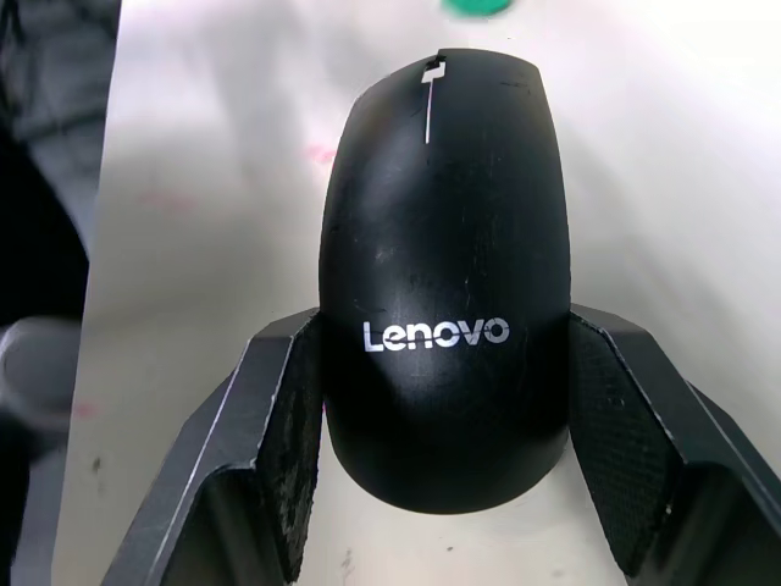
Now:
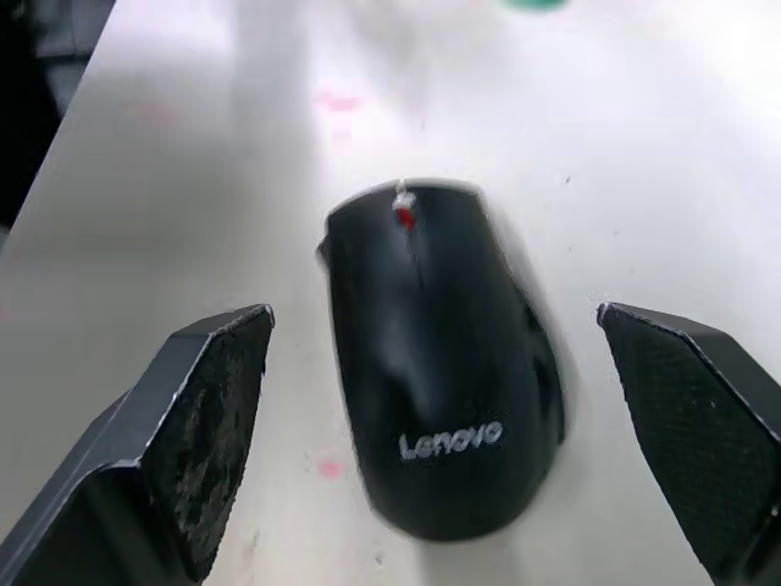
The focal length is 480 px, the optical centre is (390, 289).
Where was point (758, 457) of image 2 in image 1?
on the gripper
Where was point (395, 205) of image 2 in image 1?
moved
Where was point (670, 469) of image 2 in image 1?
on the gripper
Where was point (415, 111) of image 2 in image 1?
hidden
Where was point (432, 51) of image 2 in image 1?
hidden
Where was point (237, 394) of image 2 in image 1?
on the gripper
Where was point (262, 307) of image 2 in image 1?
on the gripper
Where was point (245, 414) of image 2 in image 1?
on the gripper
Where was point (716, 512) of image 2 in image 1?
on the gripper
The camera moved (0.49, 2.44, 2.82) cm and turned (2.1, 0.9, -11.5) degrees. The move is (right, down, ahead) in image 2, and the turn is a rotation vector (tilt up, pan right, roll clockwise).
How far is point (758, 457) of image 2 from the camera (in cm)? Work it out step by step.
In image 1: it moves with the camera, so can't triangulate
Estimated depth ≈ 5.9 cm
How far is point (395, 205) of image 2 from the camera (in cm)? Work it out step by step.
In image 1: it moved, so can't triangulate
Estimated depth ≈ 16.8 cm
